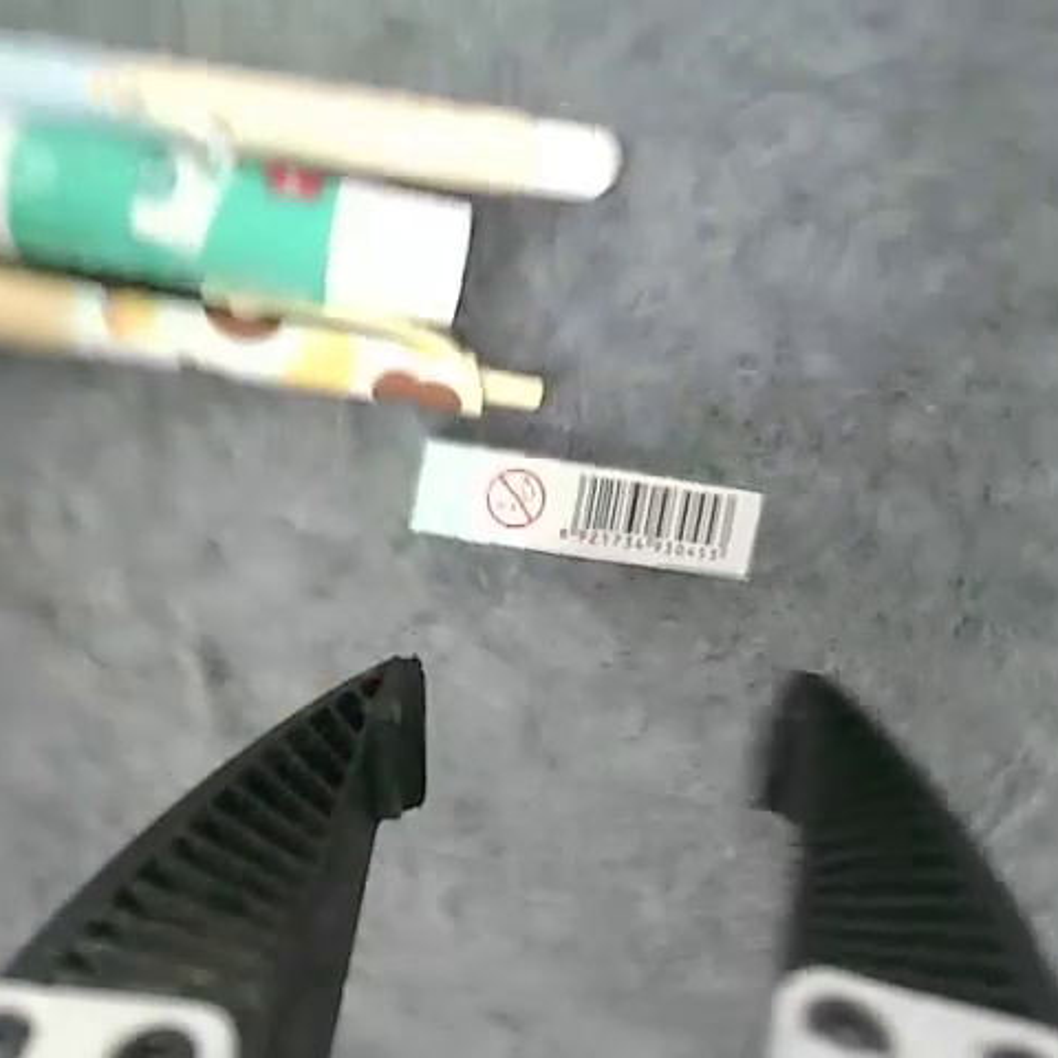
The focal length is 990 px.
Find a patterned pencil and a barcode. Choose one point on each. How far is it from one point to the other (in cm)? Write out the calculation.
Patterned pencil: at (179, 331), depth ≈ 16.5 cm
Barcode: at (583, 510), depth ≈ 17.3 cm
Offset in the image plane ≈ 7.4 cm
Depth offset = 17.3 − 16.5 = 0.8 cm
Distance = √(offset in the image plane² + depth offset²) = √(7.4² + 0.8²) = 7.4 cm
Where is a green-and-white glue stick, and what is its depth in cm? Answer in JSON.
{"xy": [192, 214], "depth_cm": 15.5}
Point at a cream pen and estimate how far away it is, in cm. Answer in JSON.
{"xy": [333, 133], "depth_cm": 16.9}
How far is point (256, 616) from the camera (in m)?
0.182
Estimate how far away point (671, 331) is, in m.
0.187
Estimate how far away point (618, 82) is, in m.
0.180
